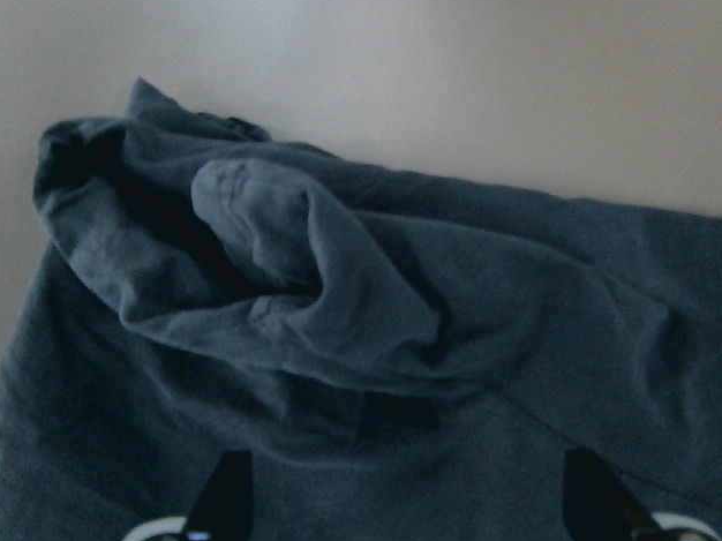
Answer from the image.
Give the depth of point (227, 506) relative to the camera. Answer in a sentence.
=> The depth is 115 mm.
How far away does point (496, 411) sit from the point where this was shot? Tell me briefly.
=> Roughly 220 mm from the viewpoint.
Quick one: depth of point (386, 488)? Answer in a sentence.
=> I'd say 216 mm.
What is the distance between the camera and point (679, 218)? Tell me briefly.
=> 221 mm or so.
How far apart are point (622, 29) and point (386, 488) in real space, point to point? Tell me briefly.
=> Around 234 mm.
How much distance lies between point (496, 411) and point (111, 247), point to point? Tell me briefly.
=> Just about 172 mm.
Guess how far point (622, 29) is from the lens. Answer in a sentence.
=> I'd say 249 mm.
